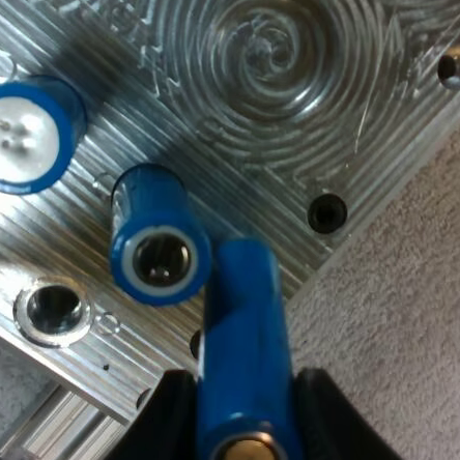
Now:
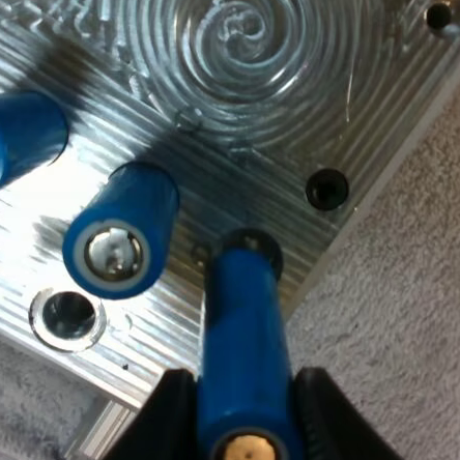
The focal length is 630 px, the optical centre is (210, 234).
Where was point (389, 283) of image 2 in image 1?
[340, 303]
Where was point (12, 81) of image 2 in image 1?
[35, 63]
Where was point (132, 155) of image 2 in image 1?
[144, 156]
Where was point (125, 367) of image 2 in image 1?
[106, 367]
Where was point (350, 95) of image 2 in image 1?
[361, 129]
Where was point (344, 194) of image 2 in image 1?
[341, 219]
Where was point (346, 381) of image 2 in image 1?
hidden
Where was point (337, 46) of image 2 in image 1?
[357, 80]
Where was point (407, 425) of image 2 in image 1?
hidden
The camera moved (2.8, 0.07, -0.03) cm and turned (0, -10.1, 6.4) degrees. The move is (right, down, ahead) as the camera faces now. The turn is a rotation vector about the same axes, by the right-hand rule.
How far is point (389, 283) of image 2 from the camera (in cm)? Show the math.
Match in image 1: (340, 303)
Lens distortion: small
With the camera's turn undone = (340, 303) rotated by (0, 10.1, -6.4) degrees = (469, 285)
Parallax in x = 469 - 389 = 80 px
Pixels from centre = 469 - 210 = 259 px
Depth = (focal length * move right - pixels from centre * move ahead) / parallax = (630 * 2.8 - 259 * (-0.03)) / 80 = (1764 - (-7.77)) / 80 = 1771.77 / 80 = 22.1 cm
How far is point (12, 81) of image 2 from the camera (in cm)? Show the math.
Match in image 1: (35, 63)
Lens distortion: small
With the camera's turn undone = (35, 63) rotated by (0, 10.1, -6.4) degrees = (133, 83)
Parallax in x = 133 - 12 = 121 px
Pixels from centre = 133 - 210 = -77 px
Depth = (focal length * move right - pixels from centre * move ahead) / parallax = (630 * 2.8 - (-77) * (-0.03)) / 121 = (1764 - 2.31) / 121 = 1761.69 / 121 = 14.6 cm
